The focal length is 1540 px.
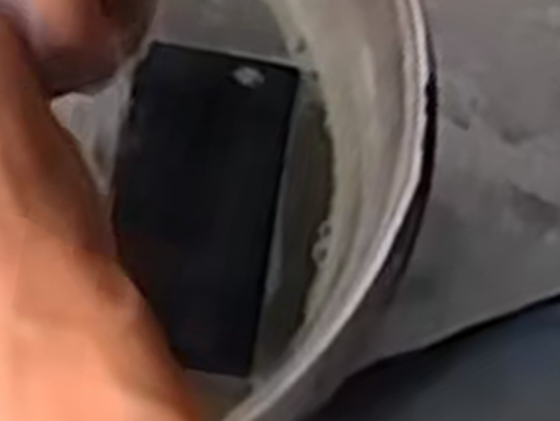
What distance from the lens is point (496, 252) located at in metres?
0.876

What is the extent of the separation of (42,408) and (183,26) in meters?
0.289

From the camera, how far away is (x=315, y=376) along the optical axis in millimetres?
499

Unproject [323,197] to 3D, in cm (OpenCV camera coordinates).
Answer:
(1.8, -0.5, 64.3)

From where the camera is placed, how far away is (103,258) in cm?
42.6

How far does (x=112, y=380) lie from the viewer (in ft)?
1.286

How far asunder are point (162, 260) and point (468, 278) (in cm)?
28.7

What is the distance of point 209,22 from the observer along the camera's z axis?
2.144 ft

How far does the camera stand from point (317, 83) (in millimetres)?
647

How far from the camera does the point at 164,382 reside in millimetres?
396

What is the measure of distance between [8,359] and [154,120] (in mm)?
237

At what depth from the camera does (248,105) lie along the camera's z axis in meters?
0.638

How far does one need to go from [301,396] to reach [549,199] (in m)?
0.427

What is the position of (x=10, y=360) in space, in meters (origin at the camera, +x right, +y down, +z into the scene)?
(-0.071, 0.040, 0.404)

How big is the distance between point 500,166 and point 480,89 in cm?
4.7

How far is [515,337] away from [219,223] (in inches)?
6.29

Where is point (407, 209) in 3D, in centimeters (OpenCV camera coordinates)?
(4.1, 0.0, 50.9)

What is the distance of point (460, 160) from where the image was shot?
0.894 m
